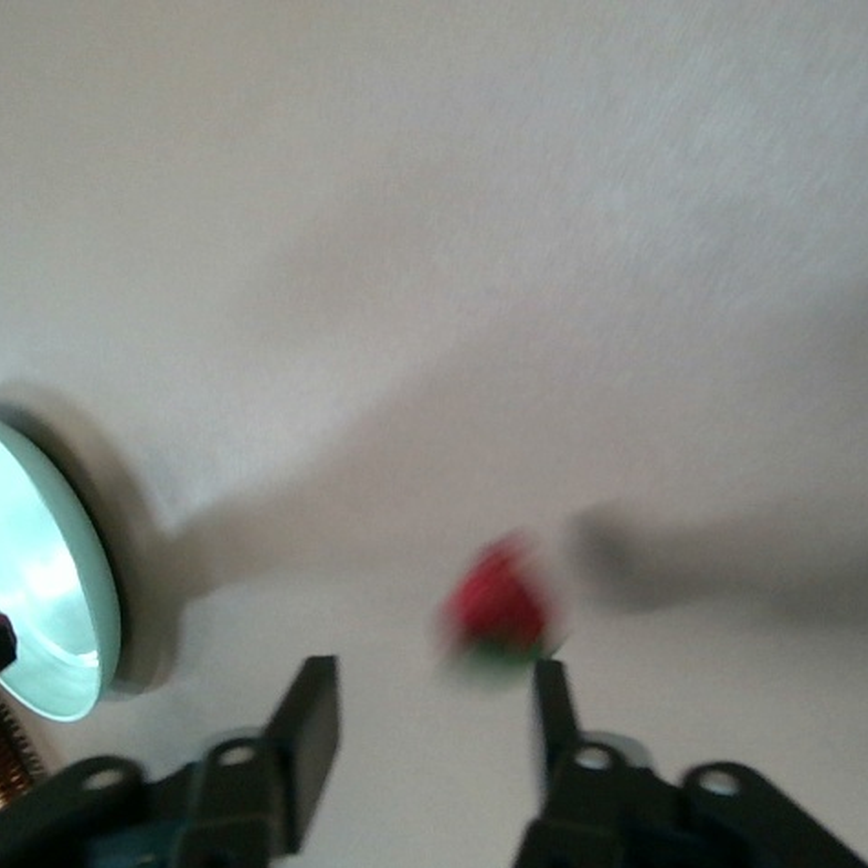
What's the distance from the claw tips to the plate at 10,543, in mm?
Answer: 410 millimetres
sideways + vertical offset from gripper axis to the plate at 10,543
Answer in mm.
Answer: left by 291 millimetres / down by 39 millimetres
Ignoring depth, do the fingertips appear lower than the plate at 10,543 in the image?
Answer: yes
